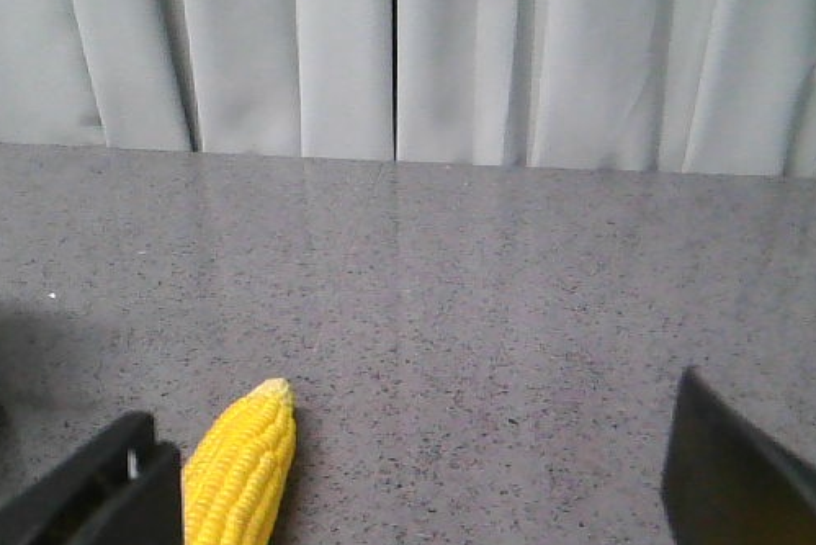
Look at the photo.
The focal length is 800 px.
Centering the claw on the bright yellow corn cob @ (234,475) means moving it 3.0 inches to the left and 5.7 inches down.
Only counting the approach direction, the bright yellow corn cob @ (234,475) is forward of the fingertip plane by 7.6 inches.
